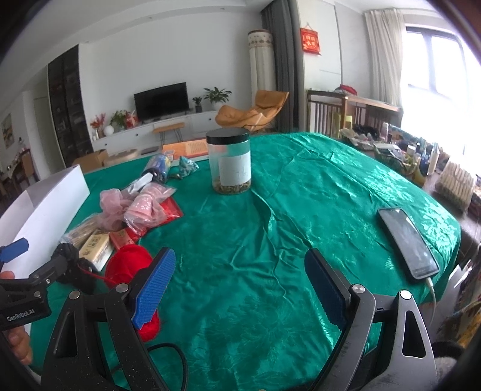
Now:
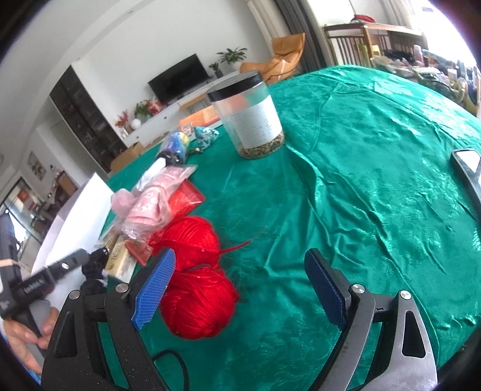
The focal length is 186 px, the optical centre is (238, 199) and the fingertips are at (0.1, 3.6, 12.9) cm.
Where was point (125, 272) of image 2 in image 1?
[100, 259]
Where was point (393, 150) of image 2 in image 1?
[330, 205]
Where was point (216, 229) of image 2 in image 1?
[193, 237]
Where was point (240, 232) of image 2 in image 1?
[212, 242]
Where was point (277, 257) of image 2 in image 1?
[238, 259]
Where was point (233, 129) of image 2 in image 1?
[216, 168]
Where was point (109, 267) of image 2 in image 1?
[84, 253]
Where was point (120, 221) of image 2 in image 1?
[106, 215]
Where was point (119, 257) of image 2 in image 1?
[97, 245]
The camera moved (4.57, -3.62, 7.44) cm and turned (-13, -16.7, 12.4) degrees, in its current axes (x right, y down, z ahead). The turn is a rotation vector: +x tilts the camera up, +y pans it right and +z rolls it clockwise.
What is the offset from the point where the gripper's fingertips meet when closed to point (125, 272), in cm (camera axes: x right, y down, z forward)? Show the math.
Match in image 1: (100, 259)
Lens distortion: large, but it mostly cancels out here
Corrected for the turn = (100, 259) rotated by (13, 16.7, -12.4) degrees = (184, 228)
Parallax in x = 184 − 125 = 59 px
Pixels from centre = 184 − 238 = -54 px
Depth = (focal length × move right − pixels from centre × move ahead) ÷ parallax = (186 × 4.57 − (-54) × 7.44) ÷ 59 = (850.02 − (-401.76)) ÷ 59 = 1251.78 ÷ 59 = 21.2 cm
Right of the camera ≈ -15.9 cm
Down from the camera ≈ 10.2 cm
Offset = (right, down, depth) − fingertips = (-15.9, 10.2, 21.2) − (0.1, 3.6, 12.9) = (-16.0, 6.6, 8.3) cm
If I closed now, would that point be between the fingertips? no
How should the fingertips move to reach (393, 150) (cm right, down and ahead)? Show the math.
Match in image 1: (330, 205)
Lens distortion: too large to triangulate
Depth by eye ≈ 16.8 cm
Right of the camera ≈ 19.8 cm
Down from the camera ≈ -6.2 cm
Offset = (right, down, depth) − fingertips = (19.8, -6.2, 16.8) − (0.1, 3.6, 12.9) = (19.7, -9.8, 3.9) cm
If I closed now, would that point be between the fingertips? no
